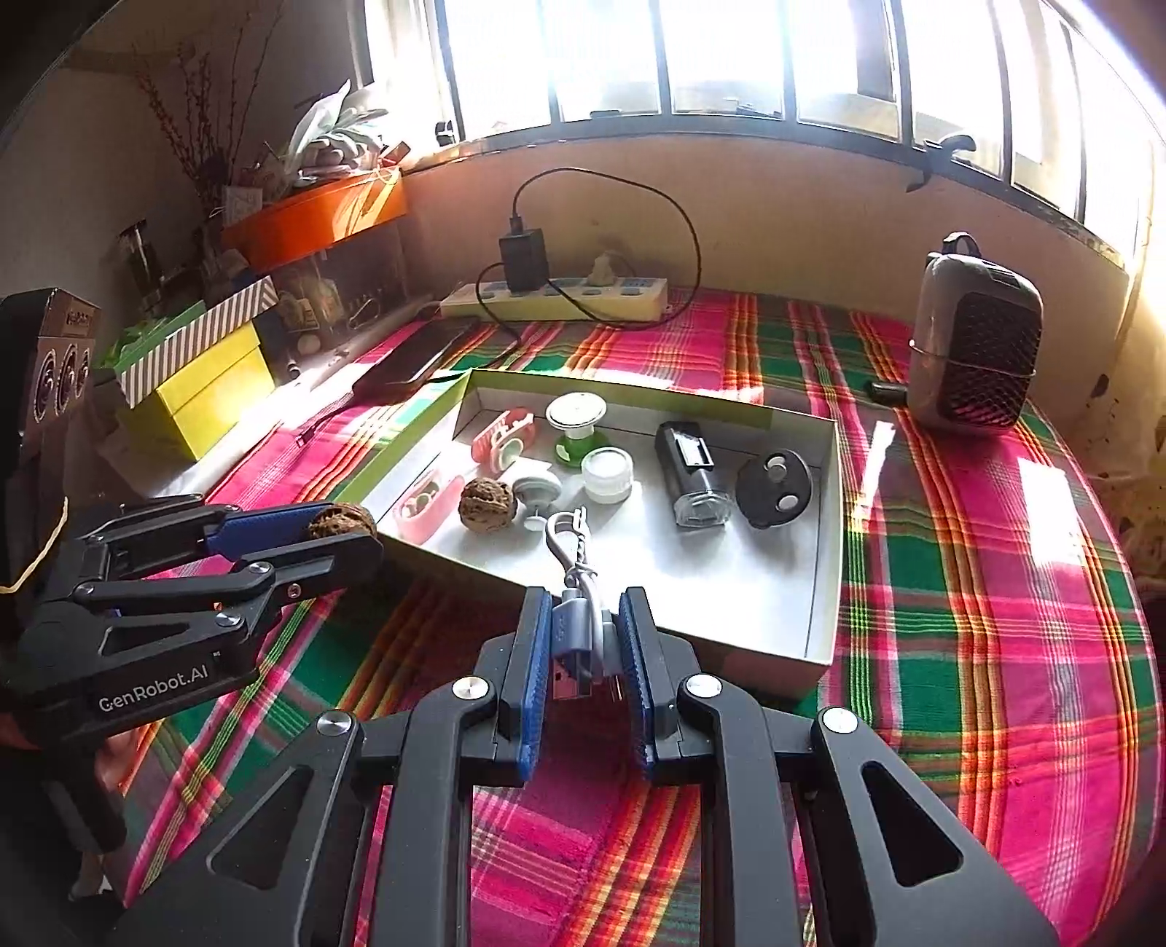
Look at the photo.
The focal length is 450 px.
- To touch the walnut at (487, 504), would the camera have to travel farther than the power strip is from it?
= no
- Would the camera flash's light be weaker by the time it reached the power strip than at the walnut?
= yes
